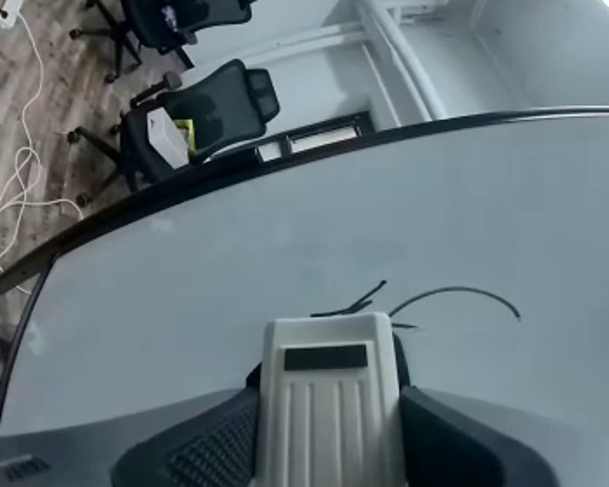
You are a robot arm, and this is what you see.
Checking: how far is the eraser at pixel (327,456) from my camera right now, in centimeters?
7.2cm

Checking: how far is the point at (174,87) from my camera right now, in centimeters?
105.4cm

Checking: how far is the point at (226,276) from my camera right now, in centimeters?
17.5cm

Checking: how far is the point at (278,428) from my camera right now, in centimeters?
8.0cm

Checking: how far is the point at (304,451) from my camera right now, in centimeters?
7.4cm

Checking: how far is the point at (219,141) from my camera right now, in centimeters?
157.2cm

